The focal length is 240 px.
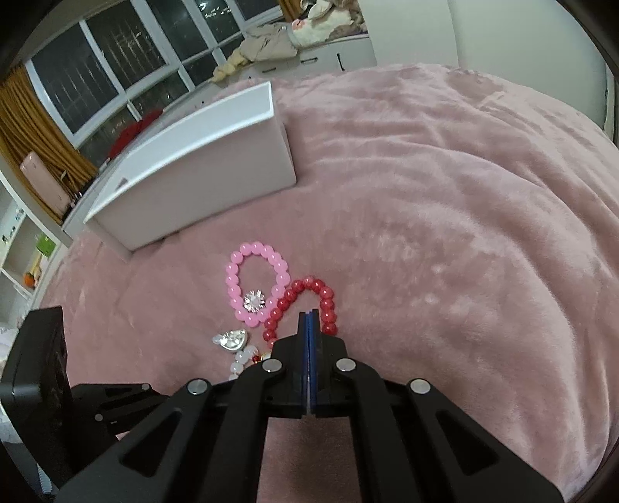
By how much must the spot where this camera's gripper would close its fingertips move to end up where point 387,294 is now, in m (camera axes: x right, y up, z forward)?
(0.050, 0.012, 0.021)

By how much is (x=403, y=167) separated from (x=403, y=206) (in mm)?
51

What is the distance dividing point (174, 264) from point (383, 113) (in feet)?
1.08

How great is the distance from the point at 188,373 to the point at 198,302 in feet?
0.23

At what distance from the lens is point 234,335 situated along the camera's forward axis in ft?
0.60

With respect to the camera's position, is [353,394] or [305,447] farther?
[305,447]

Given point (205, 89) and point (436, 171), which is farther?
point (205, 89)

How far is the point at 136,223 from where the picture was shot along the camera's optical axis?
0.823ft

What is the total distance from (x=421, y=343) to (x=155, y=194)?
28.9cm

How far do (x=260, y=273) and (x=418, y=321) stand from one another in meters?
0.14

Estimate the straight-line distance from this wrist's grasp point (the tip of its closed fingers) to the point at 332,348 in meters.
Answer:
0.04

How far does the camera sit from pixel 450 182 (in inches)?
6.78

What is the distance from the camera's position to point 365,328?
14.4 cm

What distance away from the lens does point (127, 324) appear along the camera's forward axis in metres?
0.22

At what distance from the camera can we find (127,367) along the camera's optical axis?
0.19 m

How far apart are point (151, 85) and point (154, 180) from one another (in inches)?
95.57

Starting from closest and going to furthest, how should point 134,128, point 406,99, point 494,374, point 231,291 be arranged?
point 494,374
point 231,291
point 406,99
point 134,128

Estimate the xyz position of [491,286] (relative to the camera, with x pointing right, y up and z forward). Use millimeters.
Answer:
(118, -19, 120)

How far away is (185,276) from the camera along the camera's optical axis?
23.0 cm

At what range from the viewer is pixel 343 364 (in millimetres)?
76

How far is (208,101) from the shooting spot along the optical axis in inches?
22.14

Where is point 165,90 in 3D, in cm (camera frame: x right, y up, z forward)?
(-146.1, 167.7, 161.3)

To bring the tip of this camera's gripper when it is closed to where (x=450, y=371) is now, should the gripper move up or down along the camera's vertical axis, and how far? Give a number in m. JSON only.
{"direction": "down", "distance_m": 0.029}

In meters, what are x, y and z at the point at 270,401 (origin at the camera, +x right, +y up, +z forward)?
(-0.013, -0.046, 0.065)

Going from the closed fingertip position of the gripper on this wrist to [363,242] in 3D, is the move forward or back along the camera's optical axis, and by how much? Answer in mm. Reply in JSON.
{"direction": "forward", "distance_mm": 48}

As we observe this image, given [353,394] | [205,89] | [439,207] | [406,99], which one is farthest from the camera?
[205,89]

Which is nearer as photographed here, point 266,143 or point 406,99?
point 266,143
